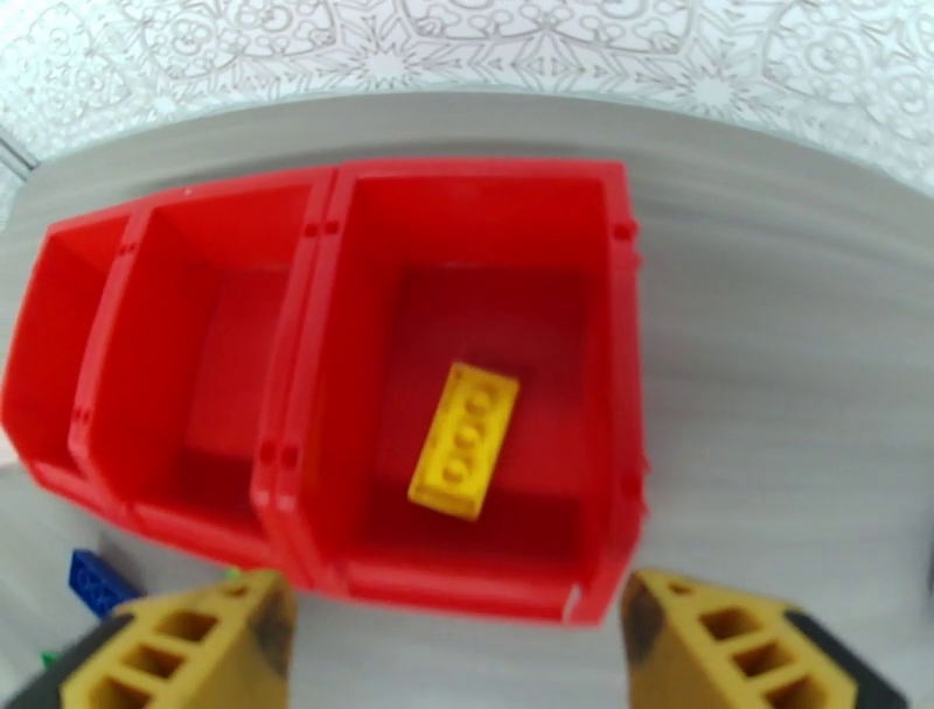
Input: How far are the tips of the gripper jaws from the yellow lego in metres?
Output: Approx. 0.123 meters.
